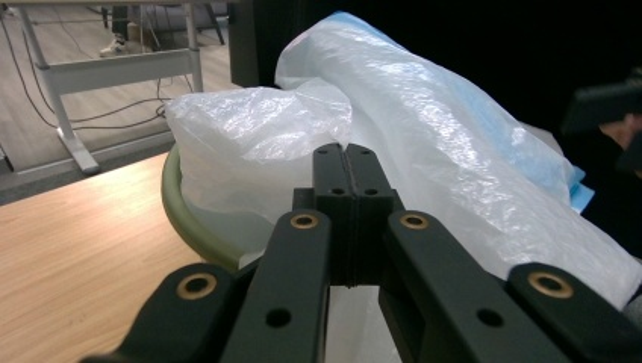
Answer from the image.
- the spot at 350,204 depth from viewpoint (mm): 85
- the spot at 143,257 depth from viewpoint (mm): 383
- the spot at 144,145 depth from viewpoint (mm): 1751
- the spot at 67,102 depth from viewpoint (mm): 2049
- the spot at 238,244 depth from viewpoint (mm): 153
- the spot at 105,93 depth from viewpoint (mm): 2218
